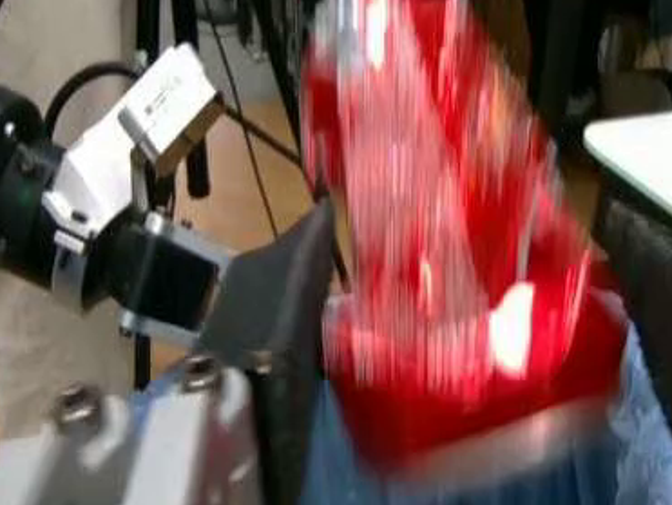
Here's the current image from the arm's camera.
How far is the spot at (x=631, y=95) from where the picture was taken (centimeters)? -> Approx. 186 cm
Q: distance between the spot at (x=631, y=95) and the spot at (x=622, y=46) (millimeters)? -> Approx. 309 mm
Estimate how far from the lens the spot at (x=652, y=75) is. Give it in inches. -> Approx. 70 in
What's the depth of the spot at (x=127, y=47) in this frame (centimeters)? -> Approx. 73 cm
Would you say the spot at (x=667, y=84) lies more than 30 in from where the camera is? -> Yes
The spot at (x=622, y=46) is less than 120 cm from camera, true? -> No
